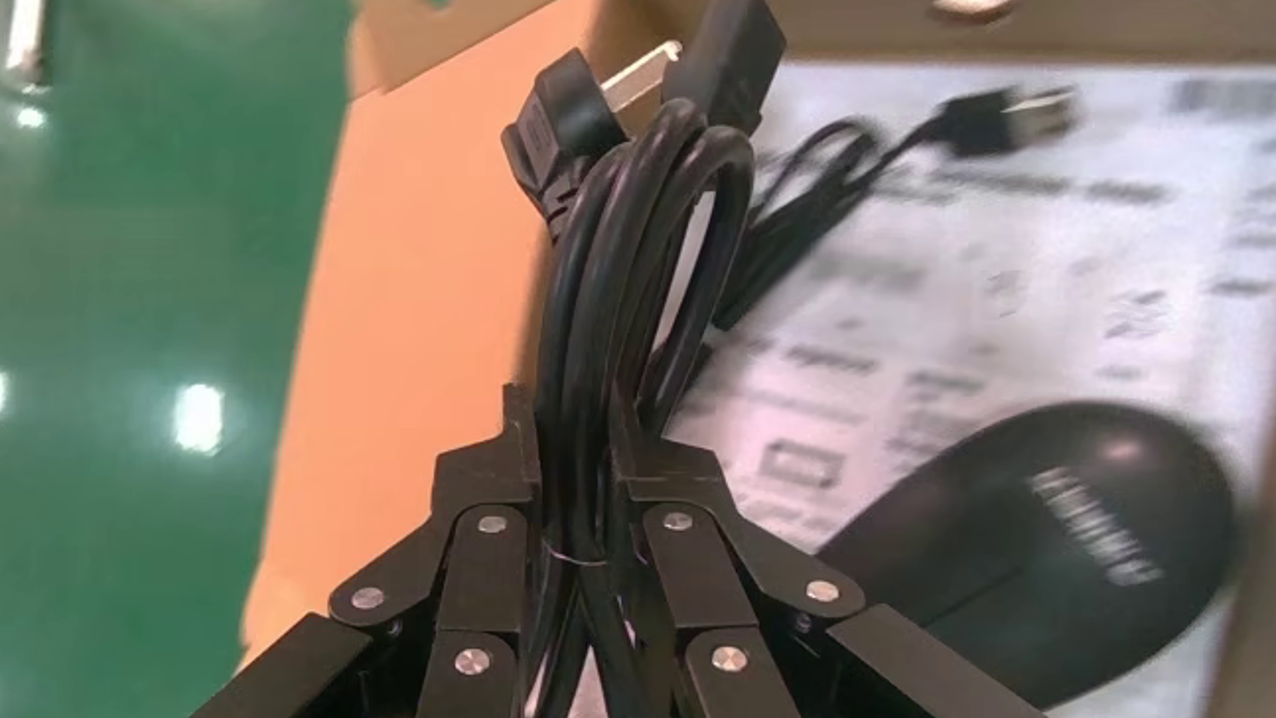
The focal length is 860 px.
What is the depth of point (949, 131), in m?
0.239
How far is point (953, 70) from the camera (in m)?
0.242
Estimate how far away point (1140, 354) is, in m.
0.215
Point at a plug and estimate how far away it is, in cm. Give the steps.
Location: (994, 121)
Edge pixels: (1004, 89), (1009, 152)
Size in pixels = sqrt((1009 - 1004)**2 + (152 - 89)**2) = 63 px
True size ~ 1.7 cm
Distance from the camera = focal length * true size / size in pixels = 860 * 1.7 / 63 = 23.2 cm
